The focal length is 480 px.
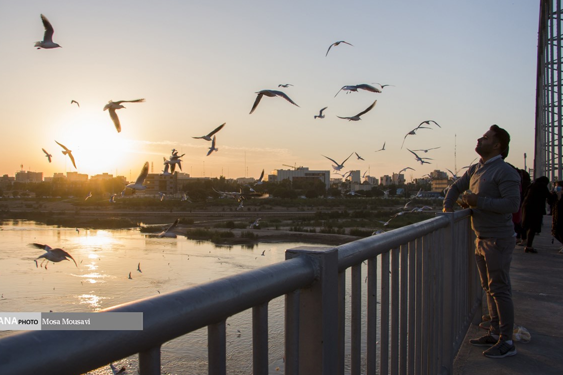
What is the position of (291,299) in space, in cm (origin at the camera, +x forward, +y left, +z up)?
(136, -3, -31)

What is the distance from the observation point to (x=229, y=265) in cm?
1692

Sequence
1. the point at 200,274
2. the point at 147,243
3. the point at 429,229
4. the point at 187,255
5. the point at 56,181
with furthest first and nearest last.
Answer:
1. the point at 56,181
2. the point at 147,243
3. the point at 187,255
4. the point at 200,274
5. the point at 429,229

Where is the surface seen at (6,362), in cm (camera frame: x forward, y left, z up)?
(64, 36, -23)

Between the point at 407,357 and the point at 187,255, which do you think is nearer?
the point at 407,357

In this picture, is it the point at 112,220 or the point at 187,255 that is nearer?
the point at 187,255

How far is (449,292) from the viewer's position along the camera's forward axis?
359cm

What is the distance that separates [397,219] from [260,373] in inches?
1469

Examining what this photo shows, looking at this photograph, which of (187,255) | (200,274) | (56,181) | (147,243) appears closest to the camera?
(200,274)

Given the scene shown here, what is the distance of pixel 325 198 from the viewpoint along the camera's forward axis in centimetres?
7862

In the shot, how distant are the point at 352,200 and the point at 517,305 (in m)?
70.9

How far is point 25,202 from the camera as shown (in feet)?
227

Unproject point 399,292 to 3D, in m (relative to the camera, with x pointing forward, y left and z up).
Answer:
(2.55, -0.62, -0.55)

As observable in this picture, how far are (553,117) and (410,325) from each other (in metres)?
27.8

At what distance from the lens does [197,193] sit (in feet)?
184

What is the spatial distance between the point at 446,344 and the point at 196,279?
11.7m

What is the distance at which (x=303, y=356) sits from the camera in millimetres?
1445

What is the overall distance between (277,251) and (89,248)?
382 inches

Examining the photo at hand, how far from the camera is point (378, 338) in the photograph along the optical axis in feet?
21.1

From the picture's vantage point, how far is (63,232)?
107 feet

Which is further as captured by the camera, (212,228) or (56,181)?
(56,181)

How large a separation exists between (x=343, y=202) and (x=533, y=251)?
58312 millimetres

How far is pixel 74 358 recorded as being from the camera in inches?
28.3
